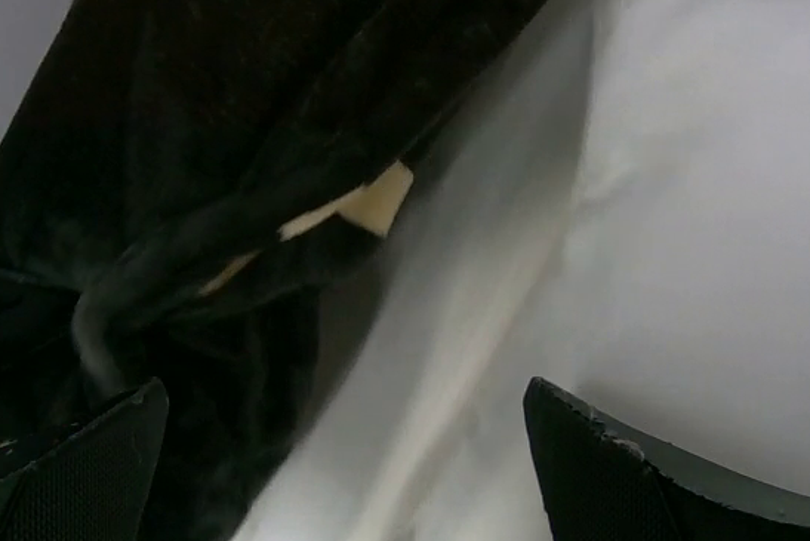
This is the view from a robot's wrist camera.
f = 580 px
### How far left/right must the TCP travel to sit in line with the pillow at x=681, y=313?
Right by 8.3 centimeters.

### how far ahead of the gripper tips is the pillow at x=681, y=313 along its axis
~1.0 centimeters.

